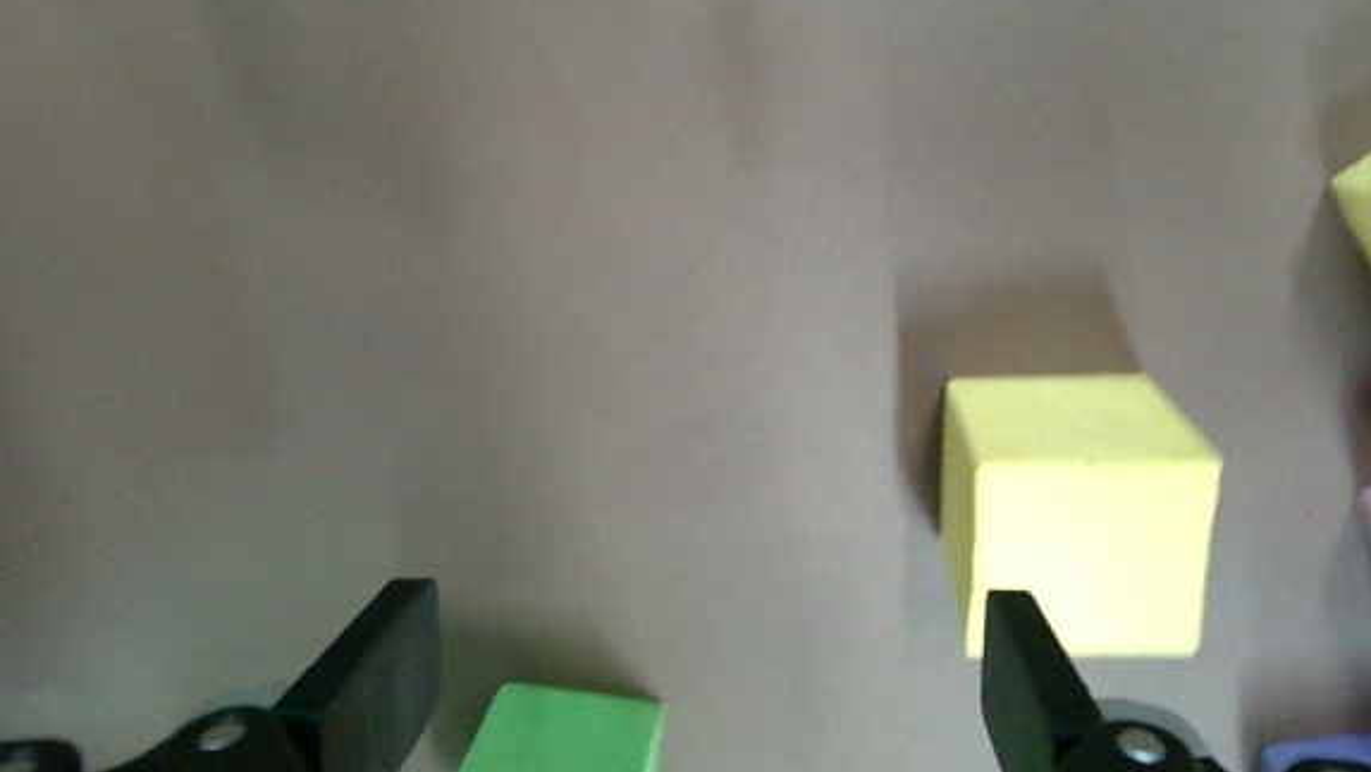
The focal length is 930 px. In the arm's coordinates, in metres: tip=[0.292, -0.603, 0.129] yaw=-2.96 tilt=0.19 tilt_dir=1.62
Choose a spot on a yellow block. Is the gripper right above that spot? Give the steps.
Yellow block: pixel (1080, 488)
Where the gripper would land: (749, 365)
Gap right in the image: about 0.089 m
Gap up in the image: about -0.014 m
Image right, in the arm's axes = (cos(yaw), sin(yaw)) = (cos(-2.96), sin(-2.96)) = (-0.984, -0.181)
Image up, in the arm's axes = (-sin(yaw), cos(yaw)) = (0.181, -0.984)
Move = gap right * image right + gap up * image up = 0.089 * (-0.984, -0.181) + (-0.014) * (0.181, -0.984) = (-0.090, -0.002) m
Target = tip + move = (0.292, -0.603) + (-0.090, -0.002) = (0.202, -0.605) m
Distance to move = sqrt((-0.090)^2 + (-0.002)^2) = 0.090 m
Lined up (within 0.02 m)? 0.090 >= 0.02, so no
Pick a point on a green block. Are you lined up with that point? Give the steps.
Green block: pixel (560, 766)
Where the gripper would land: (749, 365)
Gap right in the image: about -0.063 m
Gap up in the image: about -0.125 m
Image right, in the arm's axes = (cos(yaw), sin(yaw)) = (cos(-2.96), sin(-2.96)) = (-0.984, -0.181)
Image up, in the arm's axes = (-sin(yaw), cos(yaw)) = (0.181, -0.984)
Move = gap right * image right + gap up * image up = -0.063 * (-0.984, -0.181) + (-0.125) * (0.181, -0.984) = (0.039, 0.134) m
Target = tip + move = (0.292, -0.603) + (0.039, 0.134) = (0.331, -0.469) m
Distance to move = sqrt(0.039^2 + 0.134^2) = 0.140 m
Lined up (within 0.02 m)? 0.140 >= 0.02, so no
